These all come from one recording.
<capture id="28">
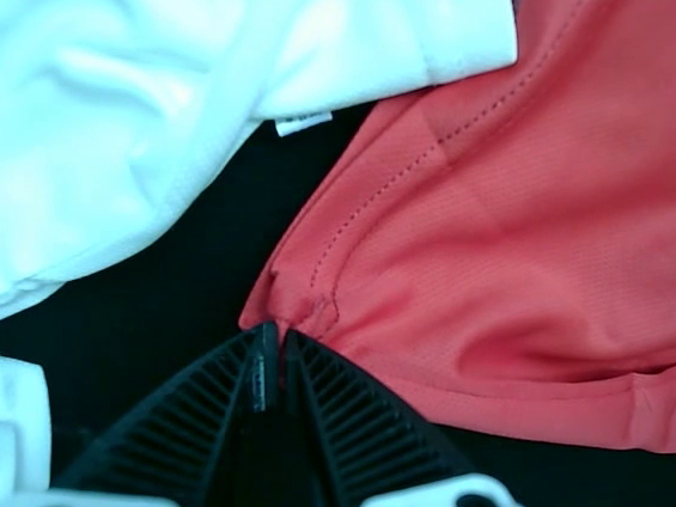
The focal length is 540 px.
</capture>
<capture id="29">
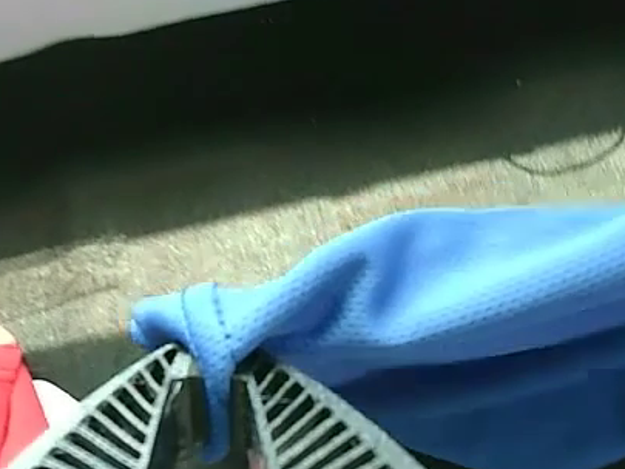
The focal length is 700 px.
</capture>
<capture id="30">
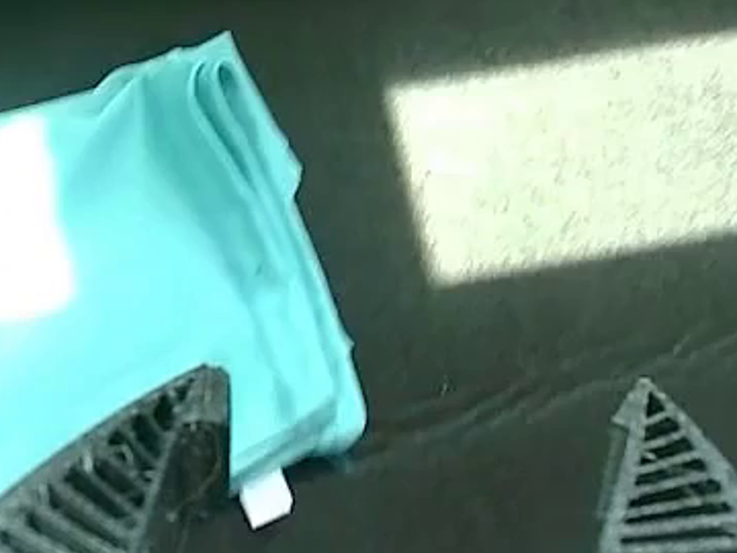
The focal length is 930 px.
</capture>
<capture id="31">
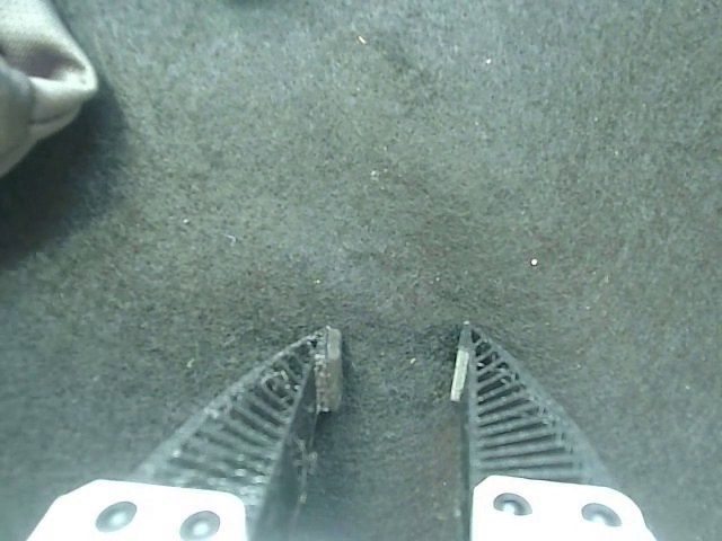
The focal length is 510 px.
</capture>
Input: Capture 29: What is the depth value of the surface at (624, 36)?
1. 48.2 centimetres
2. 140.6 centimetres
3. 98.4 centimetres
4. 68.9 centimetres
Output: 1
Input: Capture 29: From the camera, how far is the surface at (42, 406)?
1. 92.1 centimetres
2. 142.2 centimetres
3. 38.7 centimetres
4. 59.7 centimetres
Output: 3
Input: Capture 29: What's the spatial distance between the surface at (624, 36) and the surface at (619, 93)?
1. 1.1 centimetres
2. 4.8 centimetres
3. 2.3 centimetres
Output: 2
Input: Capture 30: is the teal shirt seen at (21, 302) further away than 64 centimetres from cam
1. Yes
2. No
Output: 2
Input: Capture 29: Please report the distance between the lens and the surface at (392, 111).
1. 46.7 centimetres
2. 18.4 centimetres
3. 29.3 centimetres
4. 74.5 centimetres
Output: 1
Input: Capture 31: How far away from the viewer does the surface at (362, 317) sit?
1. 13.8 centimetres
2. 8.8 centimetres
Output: 1
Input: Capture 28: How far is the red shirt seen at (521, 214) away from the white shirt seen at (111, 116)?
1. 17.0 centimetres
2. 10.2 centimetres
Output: 2
